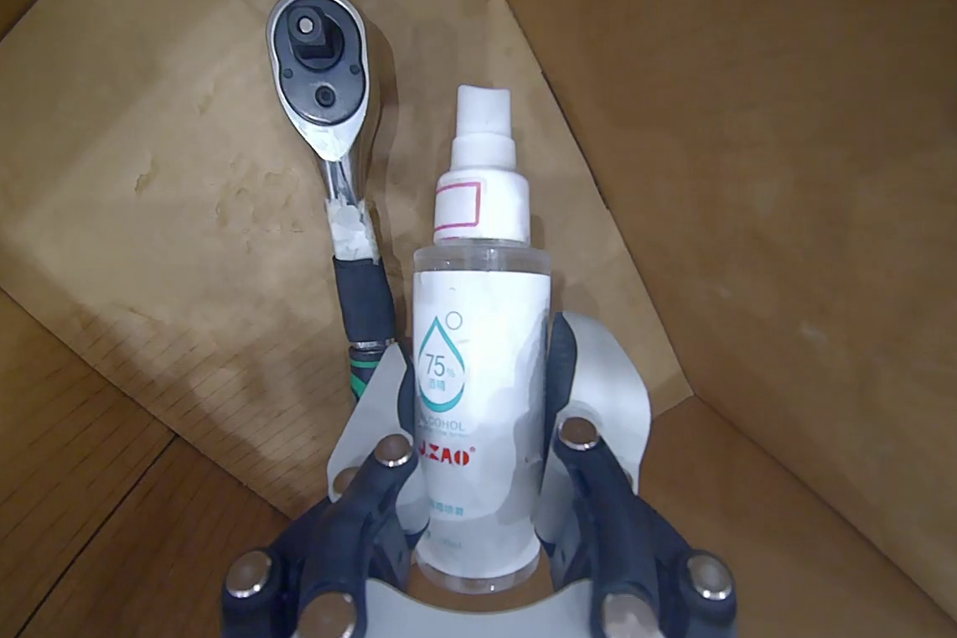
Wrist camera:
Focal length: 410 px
(1) To be placed on the ratchet wrench at pixel [320, 75], does the spray bottle at pixel [480, 290] have to go down or up in the frame?
Solution: up
(2) The spray bottle at pixel [480, 290] doesn't move. Which way, right or left, does the ratchet wrench at pixel [320, 75] need to travel in the image to reach it?
Solution: right
(3) I need to know whether the spray bottle at pixel [480, 290] is narrow enough for fingers that open to 50 mm. Is it?
Solution: yes
